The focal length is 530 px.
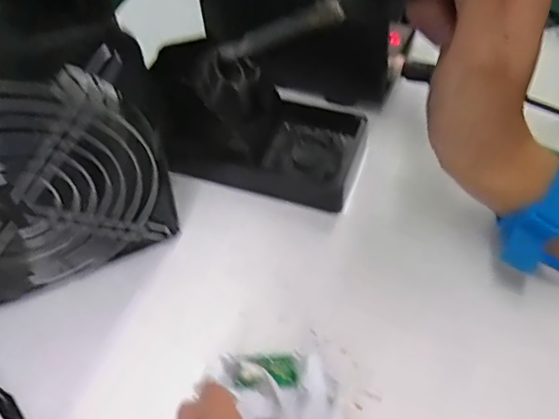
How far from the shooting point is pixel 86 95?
22.3 centimetres

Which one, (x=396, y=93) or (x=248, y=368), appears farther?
(x=396, y=93)

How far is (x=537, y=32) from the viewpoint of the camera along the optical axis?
0.241 m

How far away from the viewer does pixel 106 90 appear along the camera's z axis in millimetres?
227

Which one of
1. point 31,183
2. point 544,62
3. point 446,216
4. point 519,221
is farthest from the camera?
point 544,62

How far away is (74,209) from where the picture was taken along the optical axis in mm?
263

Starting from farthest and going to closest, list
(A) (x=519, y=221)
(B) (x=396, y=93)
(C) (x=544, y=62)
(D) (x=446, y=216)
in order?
(C) (x=544, y=62), (B) (x=396, y=93), (D) (x=446, y=216), (A) (x=519, y=221)

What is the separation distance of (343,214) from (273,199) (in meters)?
0.046

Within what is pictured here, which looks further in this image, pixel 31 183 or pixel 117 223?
pixel 117 223

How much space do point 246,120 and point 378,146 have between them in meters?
0.104

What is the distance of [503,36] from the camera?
0.237 meters

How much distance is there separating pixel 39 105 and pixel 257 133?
145 millimetres

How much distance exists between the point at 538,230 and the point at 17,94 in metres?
0.257

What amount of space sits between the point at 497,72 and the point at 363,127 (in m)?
0.123

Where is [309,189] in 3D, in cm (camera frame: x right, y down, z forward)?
(2.0, -1.3, 34.0)

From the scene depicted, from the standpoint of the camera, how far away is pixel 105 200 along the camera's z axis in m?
0.268

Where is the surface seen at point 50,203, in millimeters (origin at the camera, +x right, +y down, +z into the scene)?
(-110, -3, 254)

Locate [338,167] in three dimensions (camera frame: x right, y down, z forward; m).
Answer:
(0.039, -0.028, 0.354)

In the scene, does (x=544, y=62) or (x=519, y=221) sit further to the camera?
(x=544, y=62)

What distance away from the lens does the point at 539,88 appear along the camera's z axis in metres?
0.490

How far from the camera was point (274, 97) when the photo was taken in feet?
1.176

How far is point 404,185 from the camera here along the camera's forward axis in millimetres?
354

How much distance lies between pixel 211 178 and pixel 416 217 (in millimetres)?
135
